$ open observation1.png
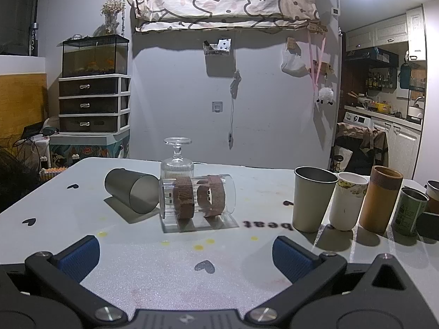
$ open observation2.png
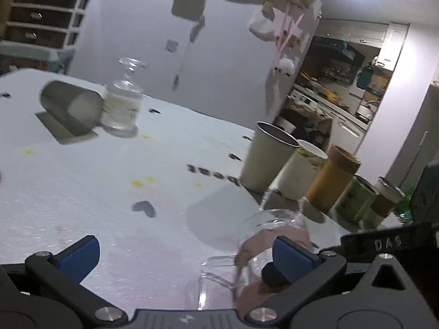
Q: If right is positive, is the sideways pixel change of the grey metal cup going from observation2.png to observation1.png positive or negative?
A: negative
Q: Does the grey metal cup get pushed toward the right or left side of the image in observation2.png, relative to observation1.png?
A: right
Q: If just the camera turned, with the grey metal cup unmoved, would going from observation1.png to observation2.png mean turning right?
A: no
